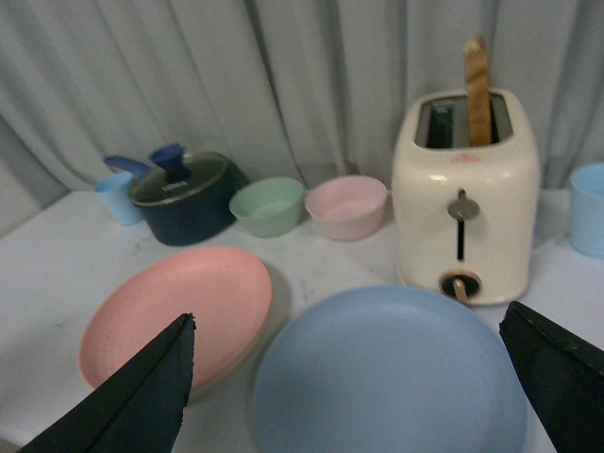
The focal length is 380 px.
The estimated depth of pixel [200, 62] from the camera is 53.7 cm.
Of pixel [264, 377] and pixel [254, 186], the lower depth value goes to pixel [264, 377].
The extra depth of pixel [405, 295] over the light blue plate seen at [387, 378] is 5.7 cm.
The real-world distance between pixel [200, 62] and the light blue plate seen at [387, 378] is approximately 48.0 cm.
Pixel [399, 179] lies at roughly 34.2 cm from the camera.
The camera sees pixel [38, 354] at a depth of 49.6 cm.
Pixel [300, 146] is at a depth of 60.0 cm.
